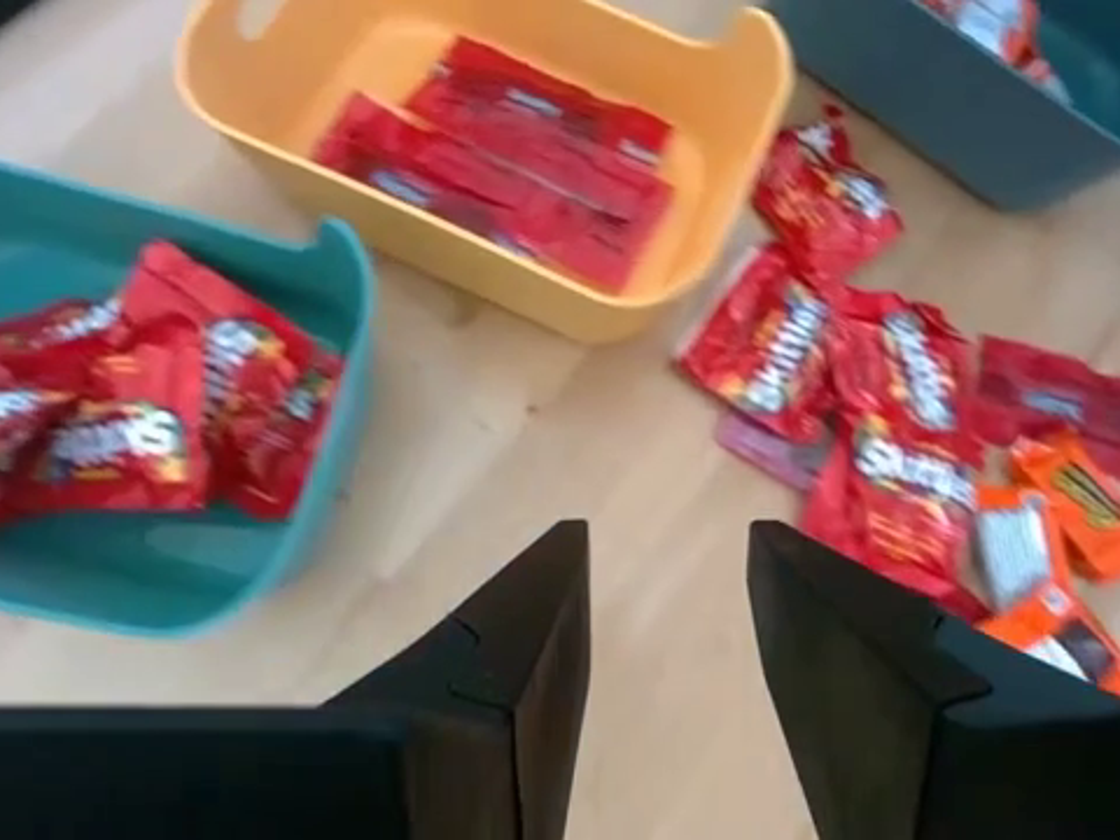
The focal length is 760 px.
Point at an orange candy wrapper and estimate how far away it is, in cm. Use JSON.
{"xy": [1051, 628], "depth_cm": 29.7}
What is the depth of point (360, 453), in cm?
31.2
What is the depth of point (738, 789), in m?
0.30
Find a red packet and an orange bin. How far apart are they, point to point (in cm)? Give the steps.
Red packet: at (750, 358), depth ≈ 33.0 cm
Orange bin: at (269, 80), depth ≈ 30.7 cm
Difference in the image plane ≈ 23.0 cm
Depth difference = 33.0 - 30.7 = 2.3 cm
Distance = √(difference in the image plane² + depth difference²) = √(23.0² + 2.3²) = 23.1 cm
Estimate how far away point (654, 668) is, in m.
0.30
